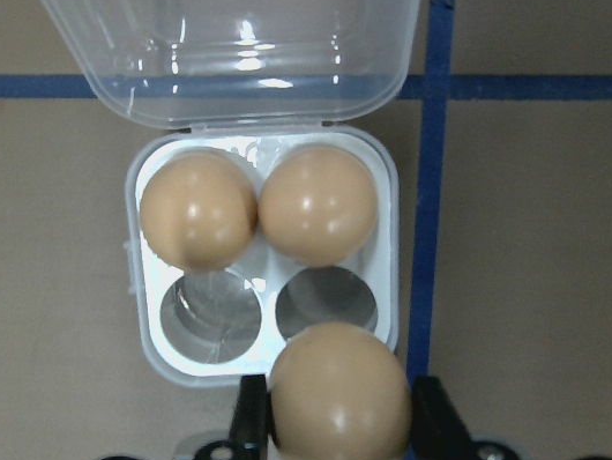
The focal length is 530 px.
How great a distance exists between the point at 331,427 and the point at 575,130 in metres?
0.165

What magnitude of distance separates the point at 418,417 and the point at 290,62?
5.75 inches

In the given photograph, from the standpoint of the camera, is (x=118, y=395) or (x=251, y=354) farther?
(x=118, y=395)

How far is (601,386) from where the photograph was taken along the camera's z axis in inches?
9.71

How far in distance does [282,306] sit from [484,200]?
0.098 m

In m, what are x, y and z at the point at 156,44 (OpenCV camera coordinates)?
(-0.062, -0.077, 0.219)

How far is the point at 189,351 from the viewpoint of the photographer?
21.8 cm

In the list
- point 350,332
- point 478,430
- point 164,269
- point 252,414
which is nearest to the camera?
point 252,414

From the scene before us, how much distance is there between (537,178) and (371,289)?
0.087m

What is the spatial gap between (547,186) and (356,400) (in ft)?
0.468

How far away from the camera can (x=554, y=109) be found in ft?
0.732

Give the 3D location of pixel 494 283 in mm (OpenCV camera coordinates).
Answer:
(83, 24, 238)

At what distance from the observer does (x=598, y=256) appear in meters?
0.235

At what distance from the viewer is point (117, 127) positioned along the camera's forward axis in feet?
0.749

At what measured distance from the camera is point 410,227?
0.234m

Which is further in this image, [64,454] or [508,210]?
[64,454]

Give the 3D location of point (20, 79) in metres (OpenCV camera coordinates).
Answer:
(-0.122, -0.064, 0.225)

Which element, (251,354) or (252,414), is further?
(251,354)

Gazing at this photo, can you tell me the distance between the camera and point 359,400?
137mm

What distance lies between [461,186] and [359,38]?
0.075m

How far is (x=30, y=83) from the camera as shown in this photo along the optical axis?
22.5 cm

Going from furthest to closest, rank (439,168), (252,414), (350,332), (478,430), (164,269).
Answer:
1. (478,430)
2. (439,168)
3. (164,269)
4. (350,332)
5. (252,414)

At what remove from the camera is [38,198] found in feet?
0.771
